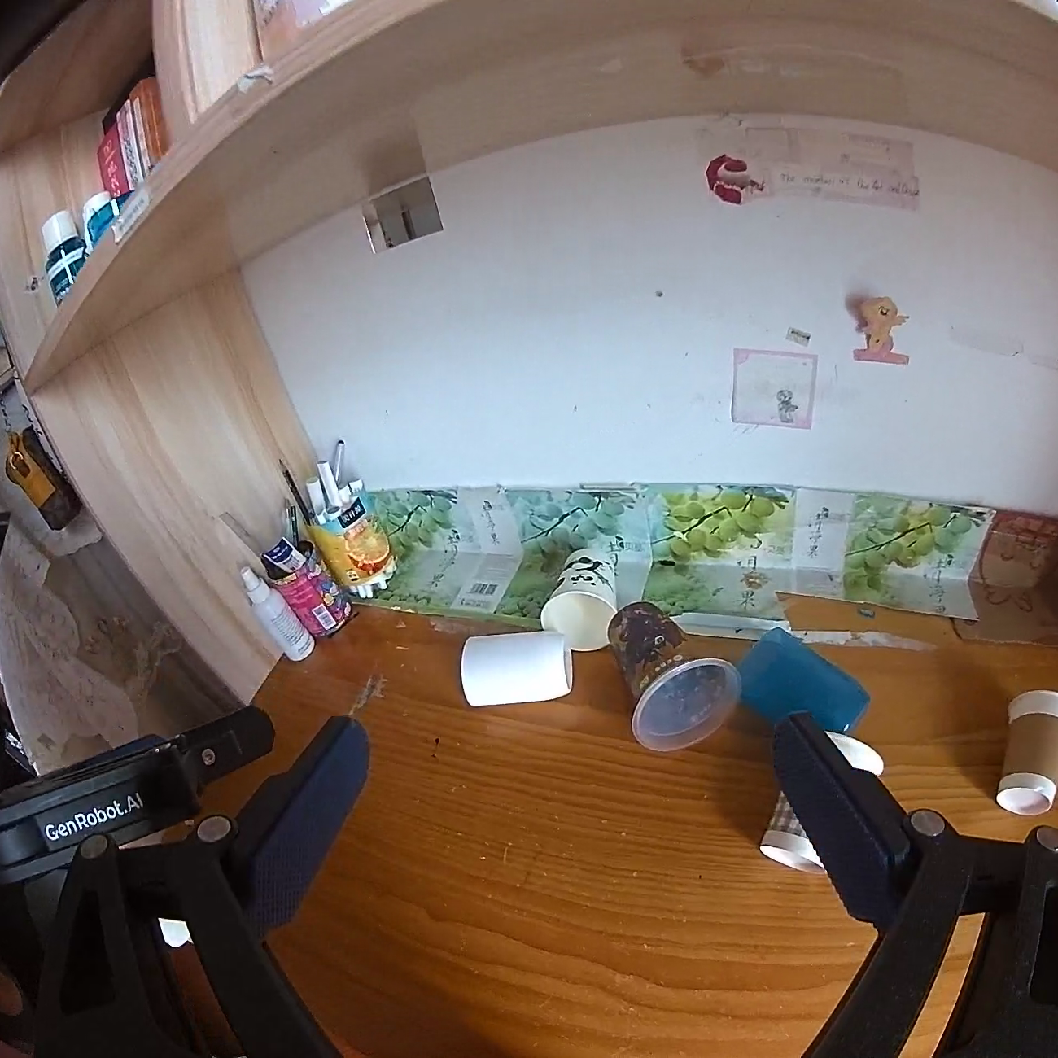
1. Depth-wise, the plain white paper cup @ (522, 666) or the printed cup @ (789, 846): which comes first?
the printed cup
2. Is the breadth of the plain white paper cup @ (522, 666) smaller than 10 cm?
yep
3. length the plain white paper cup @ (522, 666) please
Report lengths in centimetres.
9.6 cm
